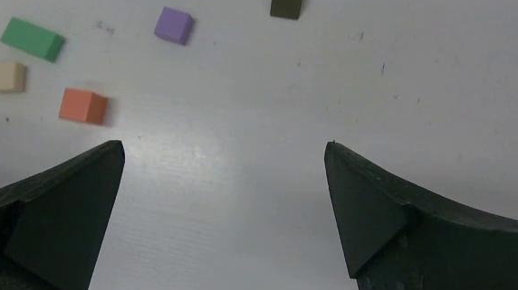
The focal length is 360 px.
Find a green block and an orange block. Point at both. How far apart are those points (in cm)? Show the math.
Green block: pixel (22, 35), depth ≈ 36.8 cm
Orange block: pixel (84, 107), depth ≈ 33.0 cm
Gap in the image plane ≈ 11.1 cm
Depth gap = 36.8 - 33.0 = 3.8 cm
Distance = √(gap in the image plane² + depth gap²) = √(11.1² + 3.8²) = 11.7 cm
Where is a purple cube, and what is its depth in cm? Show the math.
Pixel: (175, 23)
Opposite edges: (158, 20), (189, 30)
Span in the image = √((189 - 158)² + (30 - 20)²) = 33 px
Actual span ≈ 3.2 cm
Depth = focal length × actual span / span in the image = 360 × 3.2 / 33 = 34.9 cm
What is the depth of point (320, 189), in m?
0.321
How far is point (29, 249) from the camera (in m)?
0.084
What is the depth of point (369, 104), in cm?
32.9
